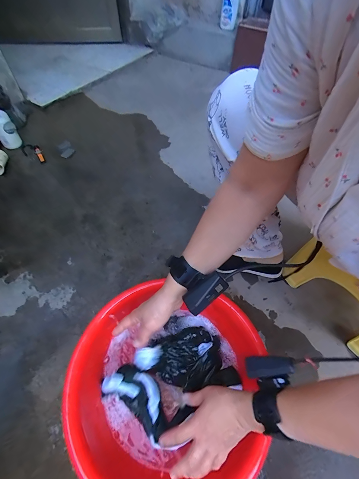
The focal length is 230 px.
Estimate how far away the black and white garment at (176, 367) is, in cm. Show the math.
Endpoints: (127, 408), (220, 342)
Physical size ≈ 22.8 cm
Apparent size = √((220 − 127)² + (408 − 342)²) = 114 px
Distance from the camera = focal length × physical size ÷ apparent size = 230 × 22.8 ÷ 114 = 46.0 cm
